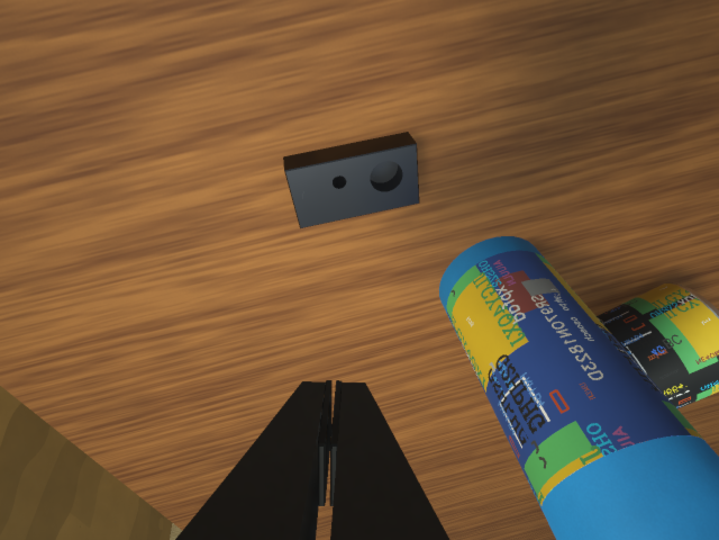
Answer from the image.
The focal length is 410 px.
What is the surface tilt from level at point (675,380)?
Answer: 31 deg
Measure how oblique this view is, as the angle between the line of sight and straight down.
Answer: 40 deg
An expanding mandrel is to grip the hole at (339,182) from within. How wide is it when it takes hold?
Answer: 0.7 cm
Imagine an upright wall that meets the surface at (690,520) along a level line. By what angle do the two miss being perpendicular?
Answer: 64 deg
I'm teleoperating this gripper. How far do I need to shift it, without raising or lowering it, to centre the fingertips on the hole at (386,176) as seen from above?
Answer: 4.0 cm
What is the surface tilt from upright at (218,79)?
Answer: 90 deg
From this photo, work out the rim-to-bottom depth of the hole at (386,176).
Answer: 0.9 cm
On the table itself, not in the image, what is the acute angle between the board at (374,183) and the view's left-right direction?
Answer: 8 deg
